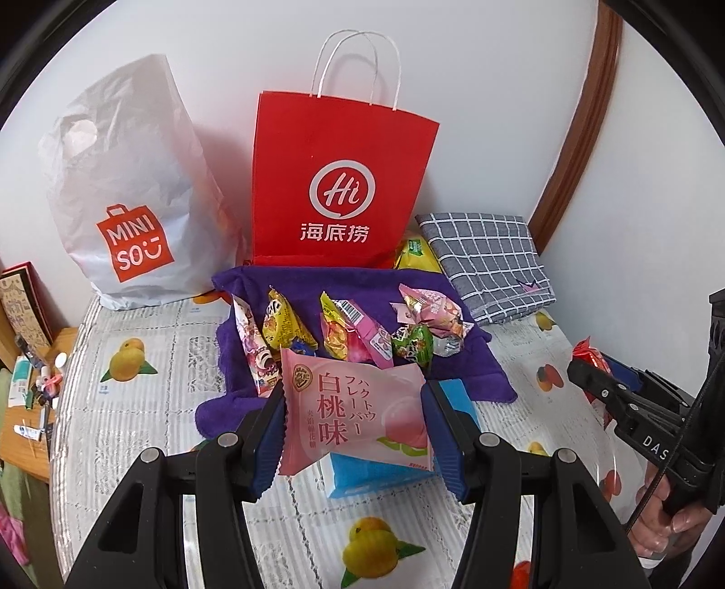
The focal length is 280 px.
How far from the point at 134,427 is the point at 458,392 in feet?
1.143

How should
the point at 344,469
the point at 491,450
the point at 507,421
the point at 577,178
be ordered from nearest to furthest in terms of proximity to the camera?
the point at 491,450 < the point at 344,469 < the point at 507,421 < the point at 577,178

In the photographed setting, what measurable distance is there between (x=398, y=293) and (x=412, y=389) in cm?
32.7

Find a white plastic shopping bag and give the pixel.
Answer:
[127, 195]

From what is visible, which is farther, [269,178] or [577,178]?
[577,178]

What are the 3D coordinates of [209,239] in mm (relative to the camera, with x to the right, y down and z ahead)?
(-185, -94, 303)

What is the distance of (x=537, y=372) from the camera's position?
0.392m

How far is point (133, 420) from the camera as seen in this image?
211 mm

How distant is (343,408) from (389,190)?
1.039 ft

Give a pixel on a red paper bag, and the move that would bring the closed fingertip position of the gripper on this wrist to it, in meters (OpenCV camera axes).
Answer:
(340, 181), offset (-0.022, -0.199, 0.185)

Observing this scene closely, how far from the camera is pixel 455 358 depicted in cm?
37.0

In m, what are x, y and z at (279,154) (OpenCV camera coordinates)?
(-0.089, -0.182, 0.268)

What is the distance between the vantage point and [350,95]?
329mm

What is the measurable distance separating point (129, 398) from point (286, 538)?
225 millimetres

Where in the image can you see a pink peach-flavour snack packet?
[358,417]

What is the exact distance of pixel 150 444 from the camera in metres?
0.202

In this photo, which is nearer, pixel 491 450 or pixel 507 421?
pixel 491 450

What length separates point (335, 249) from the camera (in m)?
0.394

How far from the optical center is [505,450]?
0.213ft

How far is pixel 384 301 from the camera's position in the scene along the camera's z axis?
1.391ft

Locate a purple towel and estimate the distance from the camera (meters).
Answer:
(290, 281), 0.387 meters
